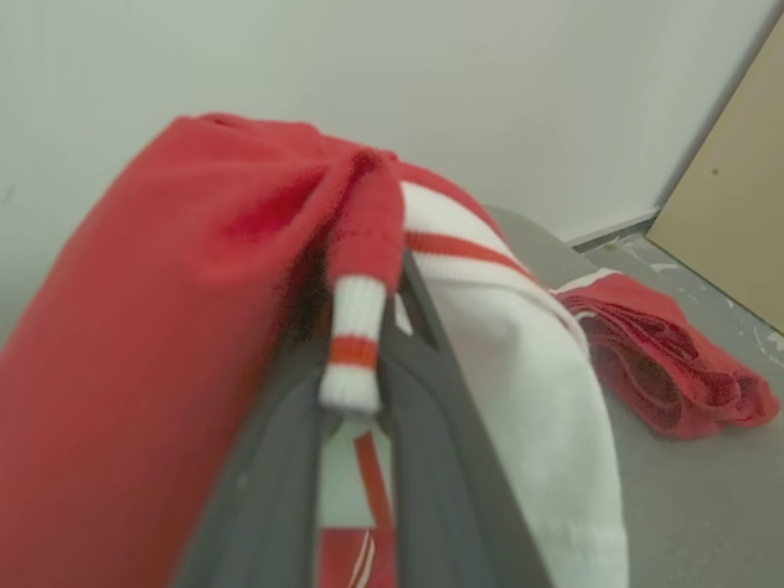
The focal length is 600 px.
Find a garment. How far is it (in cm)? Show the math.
Pixel: (666, 371)
Opposite edges: (625, 402), (690, 327)
Apparent size = sqrt((690 - 625)^2 + (402 - 327)^2) = 99 px
Physical size: about 7.4 cm
Distance = focal length * physical size / apparent size = 600 * 7.4 / 99 = 44.8 cm
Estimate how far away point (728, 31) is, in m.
1.045
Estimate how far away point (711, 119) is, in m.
1.229
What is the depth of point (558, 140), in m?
0.915
